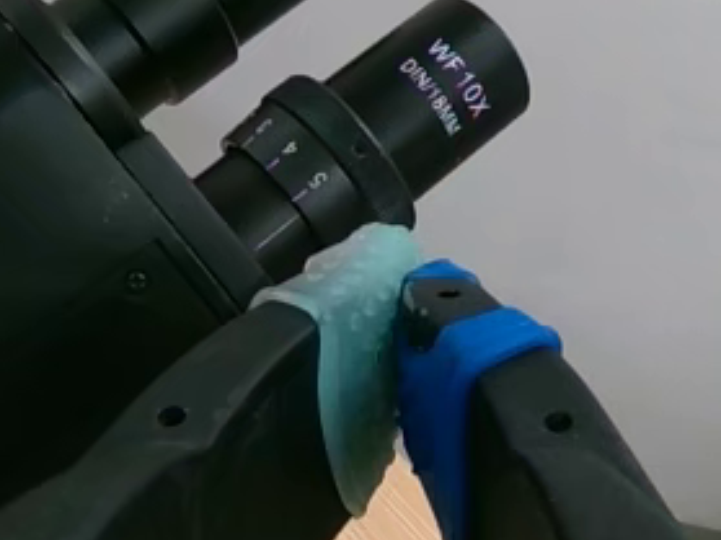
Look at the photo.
Give me the range from the camera to the black eyepieces at (399,104). (in cm)
about 18.2 centimeters
Pixel (14,489) closer than 30 centimeters to the lens? Reply YES or NO.
YES
Next, the distance between pixel (699,14) and the black eyepieces at (399,104). (in cm)
about 91.6 centimeters
